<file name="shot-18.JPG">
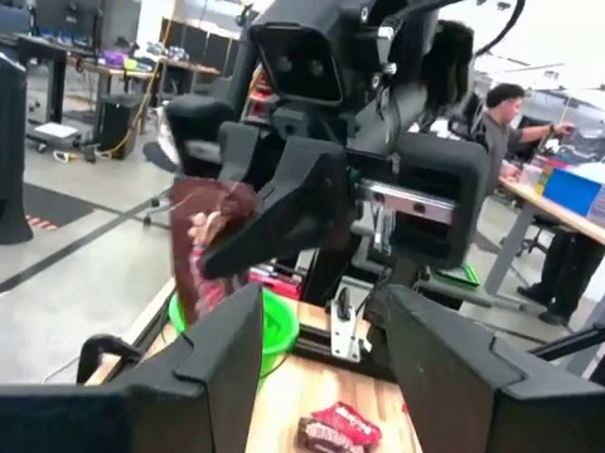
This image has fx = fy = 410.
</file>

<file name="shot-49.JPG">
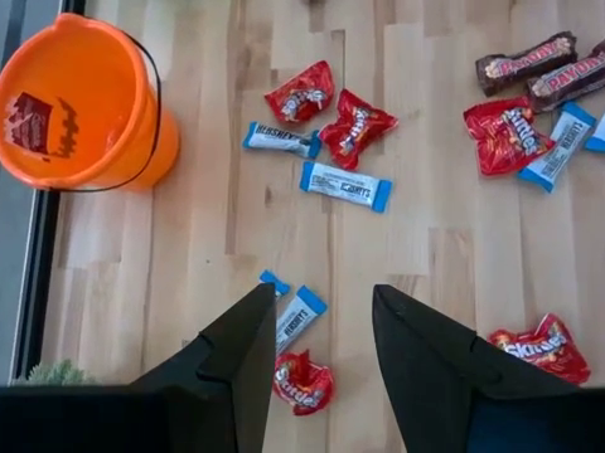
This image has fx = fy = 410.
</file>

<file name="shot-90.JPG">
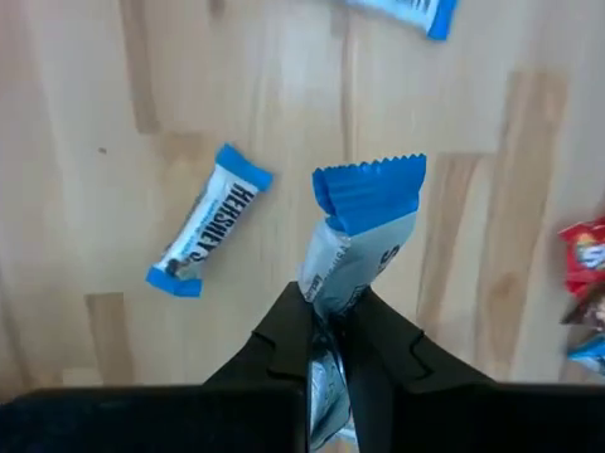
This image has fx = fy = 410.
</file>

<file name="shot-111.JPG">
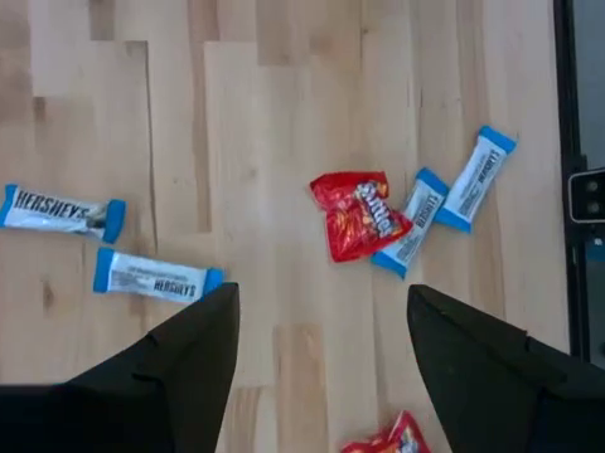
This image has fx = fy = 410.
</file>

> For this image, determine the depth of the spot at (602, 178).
1.1 feet
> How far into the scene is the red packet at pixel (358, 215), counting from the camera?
1.1 feet
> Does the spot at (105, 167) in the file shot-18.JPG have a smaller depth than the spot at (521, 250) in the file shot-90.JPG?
no
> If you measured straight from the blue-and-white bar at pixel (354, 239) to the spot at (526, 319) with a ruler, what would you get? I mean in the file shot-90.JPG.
1.0 feet
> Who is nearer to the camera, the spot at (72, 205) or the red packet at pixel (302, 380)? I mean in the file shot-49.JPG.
the red packet at pixel (302, 380)
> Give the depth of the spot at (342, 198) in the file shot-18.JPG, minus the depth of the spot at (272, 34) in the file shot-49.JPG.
-1.0 feet
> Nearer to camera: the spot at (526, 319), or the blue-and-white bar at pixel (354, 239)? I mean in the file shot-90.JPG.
the blue-and-white bar at pixel (354, 239)
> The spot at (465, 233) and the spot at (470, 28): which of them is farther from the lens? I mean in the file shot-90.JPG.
the spot at (465, 233)
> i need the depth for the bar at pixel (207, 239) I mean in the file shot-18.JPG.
0.6 feet
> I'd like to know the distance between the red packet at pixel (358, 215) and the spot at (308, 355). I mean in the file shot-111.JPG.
0.4 feet
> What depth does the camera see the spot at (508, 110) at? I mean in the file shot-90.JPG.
0.8 feet
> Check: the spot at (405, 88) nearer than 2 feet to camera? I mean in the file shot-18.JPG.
yes
